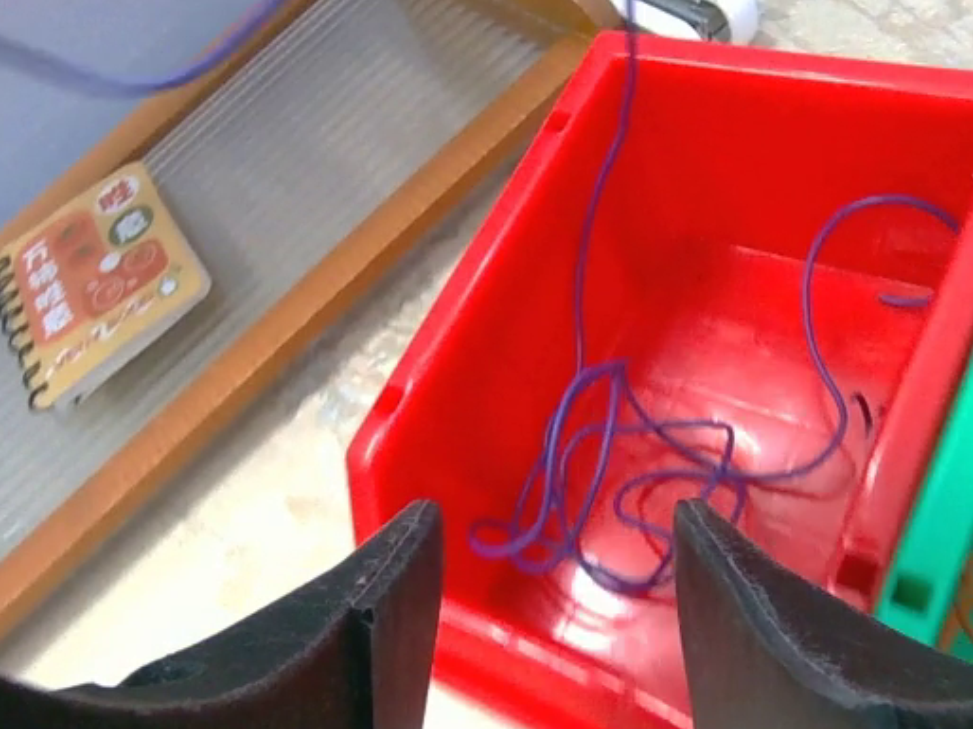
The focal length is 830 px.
Which direction, left or right, aligns the end effector with the small booklet near (99,279)? Reply in plain English. Looks like left.
Tell me how much farther the gripper must advance to line up with the small booklet near (99,279). Reply in plain English. Estimated 17.6 centimetres.
